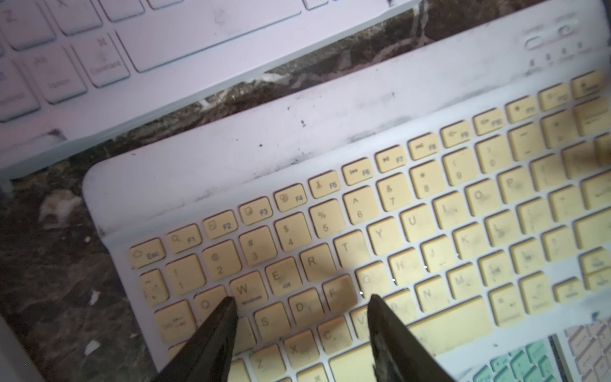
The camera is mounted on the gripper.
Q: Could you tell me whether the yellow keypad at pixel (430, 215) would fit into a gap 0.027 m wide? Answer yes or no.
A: Yes
